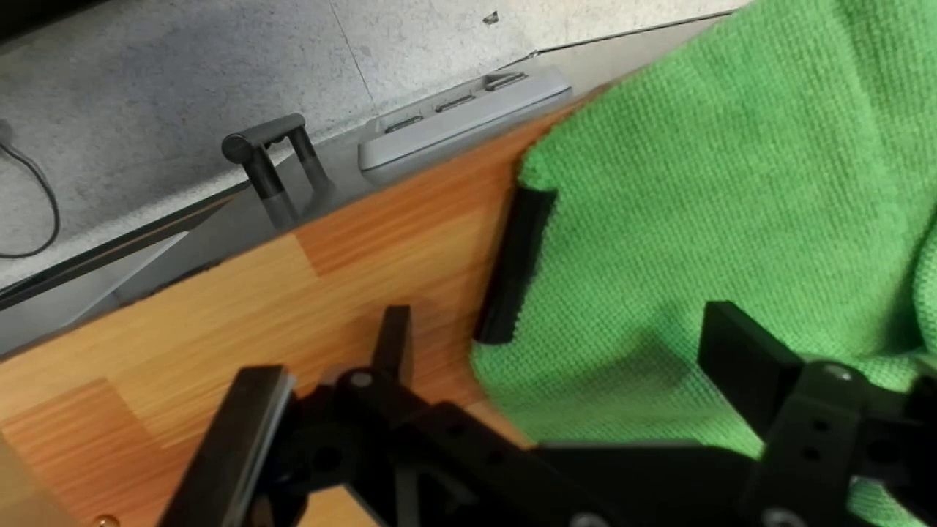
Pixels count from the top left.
<question>Estimate the physical length of the black strip from the picture. No need to be exact.</question>
<answer>Around 5 cm</answer>
<question>Compute the depth of the cloth in camera coordinates. No need to be exact.</question>
<answer>Around 16 cm</answer>
<question>From where this photo was taken, how far away is the black strip? No need to be exact.</question>
<answer>Around 17 cm</answer>
<question>Depth to the black handle, please. No need to be exact.</question>
<answer>Around 31 cm</answer>
